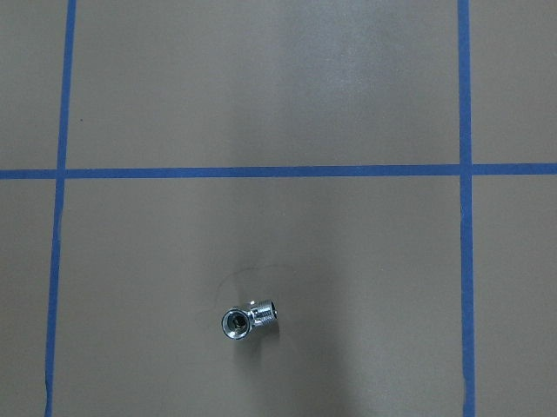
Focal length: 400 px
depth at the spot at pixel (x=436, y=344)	36 cm.
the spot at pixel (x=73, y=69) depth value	43 cm.
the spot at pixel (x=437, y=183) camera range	37 cm.
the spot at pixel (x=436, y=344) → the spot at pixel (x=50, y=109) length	45 cm.
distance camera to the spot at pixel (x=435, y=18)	38 cm.
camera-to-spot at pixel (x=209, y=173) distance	40 cm.
